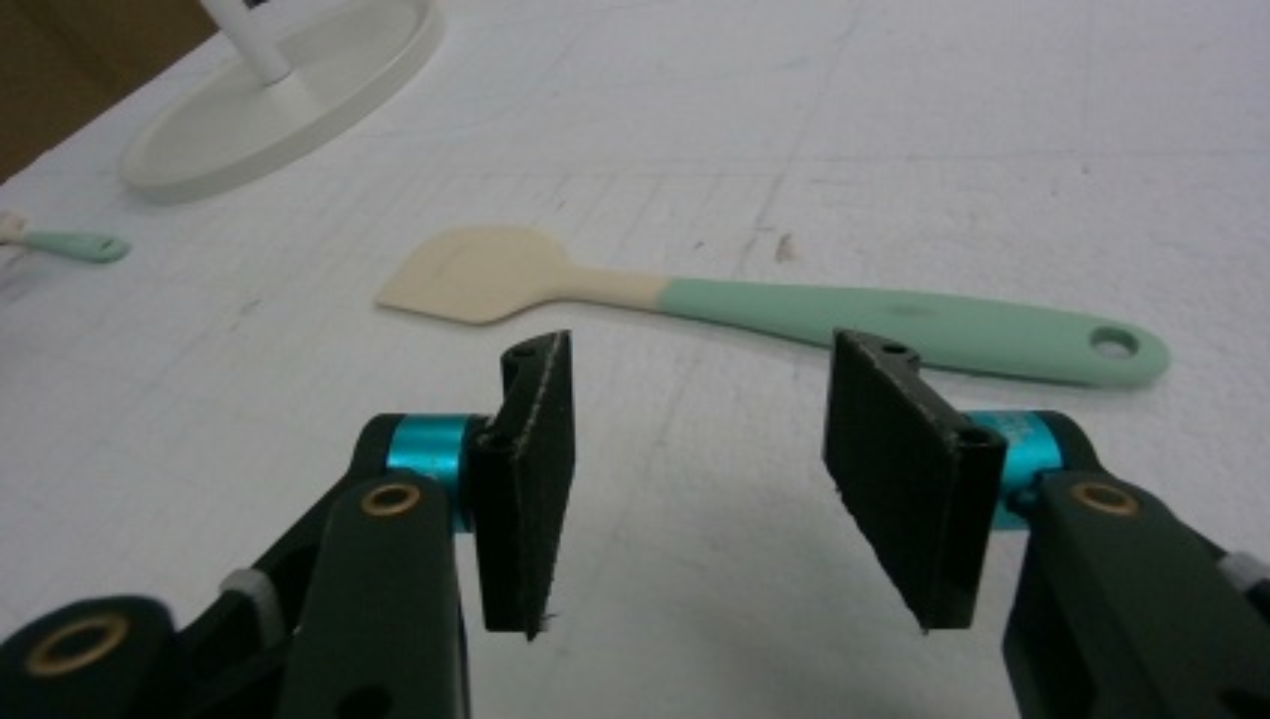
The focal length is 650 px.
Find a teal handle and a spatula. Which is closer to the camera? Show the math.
Teal handle: pixel (971, 337), depth ≈ 13.1 cm
Spatula: pixel (477, 274), depth ≈ 20.7 cm
Compare the depths: 13.1 < 20.7
Answer: teal handle
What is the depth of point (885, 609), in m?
0.11
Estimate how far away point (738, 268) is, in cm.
17.5
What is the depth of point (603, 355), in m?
0.17
